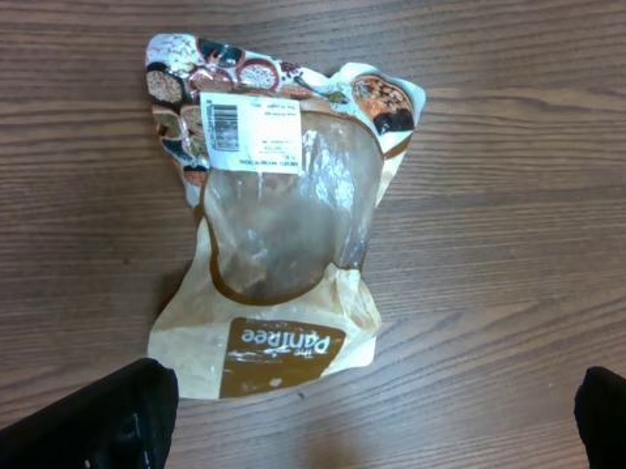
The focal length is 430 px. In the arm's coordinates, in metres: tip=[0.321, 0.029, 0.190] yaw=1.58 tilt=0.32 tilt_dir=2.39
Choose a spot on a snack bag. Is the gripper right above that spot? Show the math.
Snack bag: at (285, 136)
Spot straight below the gripper: (311, 233)
Error right in the image ≈ -0.013 m
Error up in the image ≈ 0.055 m
Image right, in the arm's axes = (cos(yaw), sin(yaw)) = (cos(1.58), sin(1.58)) = (-0.009, 1.000)
Image up, in the arm's axes = (-sin(yaw), cos(yaw)) = (-1.000, -0.009)
Move = error right · image right + error up · image up = -0.013 · (-0.009, 1.000) + 0.055 · (-1.000, -0.009) = (-0.055, -0.013) m
New position = tip + move = (0.321, 0.029) + (-0.055, -0.013) = (0.266, 0.016) m
Length of the move = √((-0.055)² + (-0.013)²) = 0.057 m
Lined up (within 0.02 m)? 0.057 ≥ 0.02, so no
